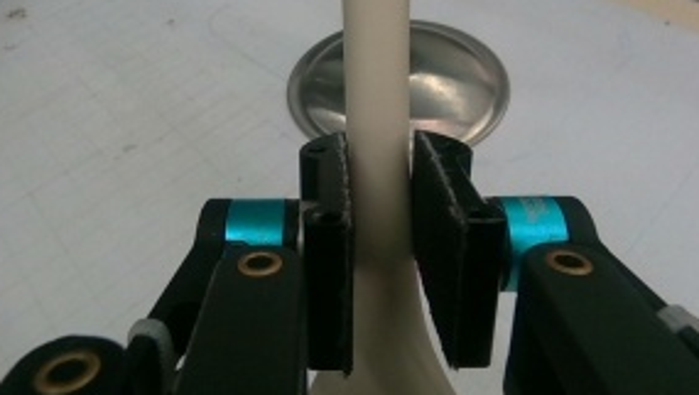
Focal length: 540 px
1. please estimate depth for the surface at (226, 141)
13.3 in
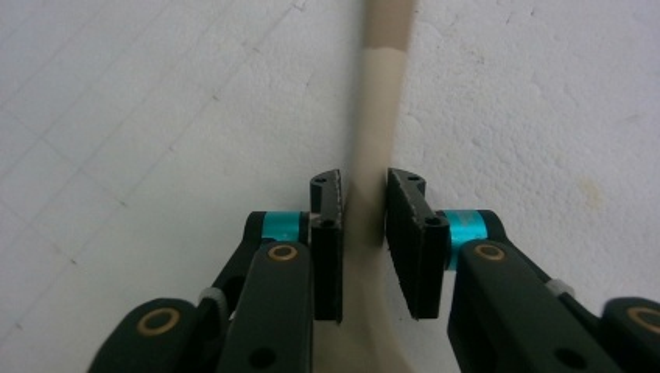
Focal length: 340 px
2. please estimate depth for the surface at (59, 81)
4.8 in
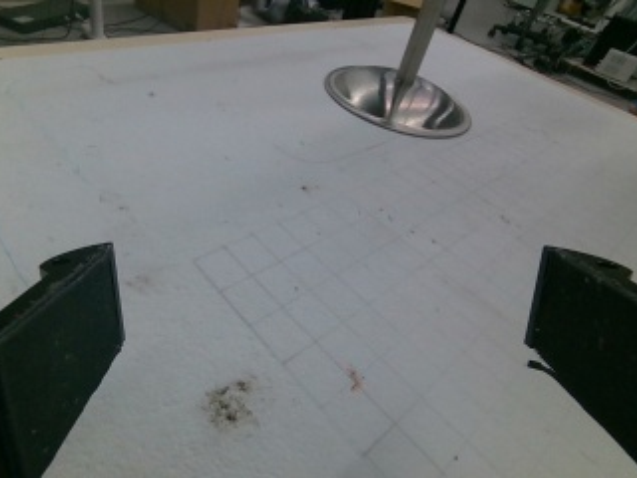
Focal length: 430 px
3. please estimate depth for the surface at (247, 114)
13.7 in
